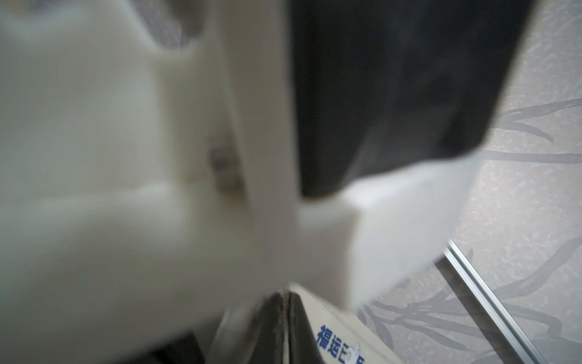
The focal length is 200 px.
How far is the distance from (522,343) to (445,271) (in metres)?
0.139

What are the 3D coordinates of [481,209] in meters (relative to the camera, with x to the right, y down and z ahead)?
(0.440, 0.054, 0.456)

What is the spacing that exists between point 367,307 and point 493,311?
0.237m

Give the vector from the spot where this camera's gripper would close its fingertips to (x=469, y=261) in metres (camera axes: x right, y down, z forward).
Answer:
(0.406, 0.109, 0.352)

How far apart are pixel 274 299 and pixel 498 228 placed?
58.2 centimetres

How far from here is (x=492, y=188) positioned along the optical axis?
1.488 feet

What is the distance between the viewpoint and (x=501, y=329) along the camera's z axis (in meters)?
0.376

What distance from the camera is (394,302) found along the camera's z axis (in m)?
0.493

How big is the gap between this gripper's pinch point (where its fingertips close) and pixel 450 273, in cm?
53.6

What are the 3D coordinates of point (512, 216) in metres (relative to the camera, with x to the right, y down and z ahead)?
(0.481, 0.065, 0.430)

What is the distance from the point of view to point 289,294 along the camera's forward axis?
9.3 centimetres

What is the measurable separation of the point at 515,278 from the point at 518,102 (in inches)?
14.09

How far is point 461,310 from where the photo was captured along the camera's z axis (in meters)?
0.436

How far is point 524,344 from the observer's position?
0.359 m

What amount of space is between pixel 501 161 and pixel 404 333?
42.4 cm

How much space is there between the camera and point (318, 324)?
0.118m

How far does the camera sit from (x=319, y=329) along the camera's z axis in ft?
0.384

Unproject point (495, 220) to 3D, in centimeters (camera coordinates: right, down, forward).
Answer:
(45.7, 7.5, 44.2)

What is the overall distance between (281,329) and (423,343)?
1.850ft

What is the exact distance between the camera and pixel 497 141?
1.528ft
